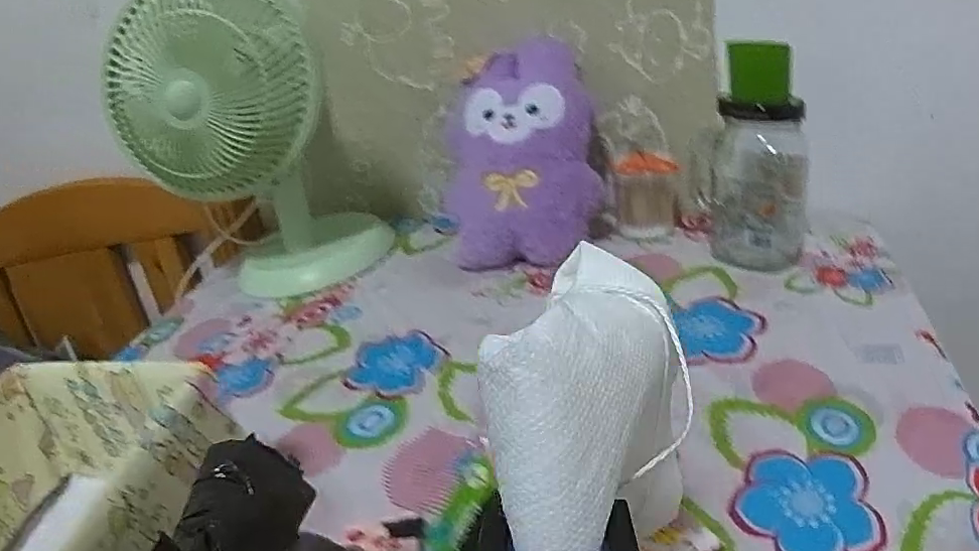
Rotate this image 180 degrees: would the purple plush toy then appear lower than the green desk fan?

no

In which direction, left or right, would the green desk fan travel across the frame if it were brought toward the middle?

right

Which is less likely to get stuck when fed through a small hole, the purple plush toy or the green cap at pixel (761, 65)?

the green cap

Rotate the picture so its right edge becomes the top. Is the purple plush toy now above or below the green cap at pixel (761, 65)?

below

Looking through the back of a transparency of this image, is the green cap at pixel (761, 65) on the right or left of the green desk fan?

left

